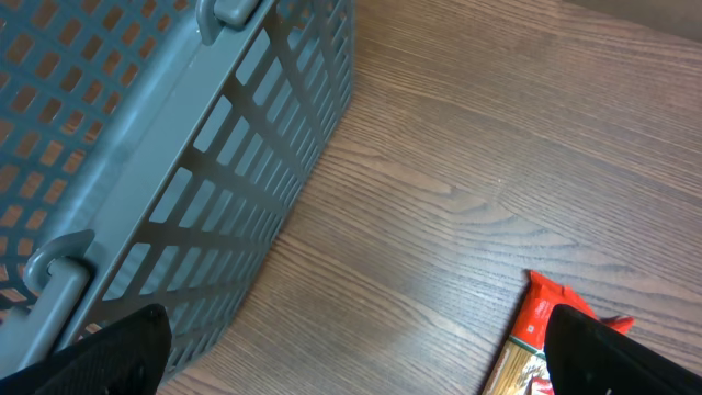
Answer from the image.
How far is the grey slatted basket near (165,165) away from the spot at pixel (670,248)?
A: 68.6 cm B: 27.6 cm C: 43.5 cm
C
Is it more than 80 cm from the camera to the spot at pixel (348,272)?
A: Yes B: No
B
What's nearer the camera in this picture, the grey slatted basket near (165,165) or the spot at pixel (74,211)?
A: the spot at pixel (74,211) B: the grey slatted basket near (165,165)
B
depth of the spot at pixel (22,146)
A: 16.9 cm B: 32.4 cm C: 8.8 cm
B
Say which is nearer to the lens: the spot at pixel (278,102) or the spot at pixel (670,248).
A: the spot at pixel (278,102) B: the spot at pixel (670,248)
A
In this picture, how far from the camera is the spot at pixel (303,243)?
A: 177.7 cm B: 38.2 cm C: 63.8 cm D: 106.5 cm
B
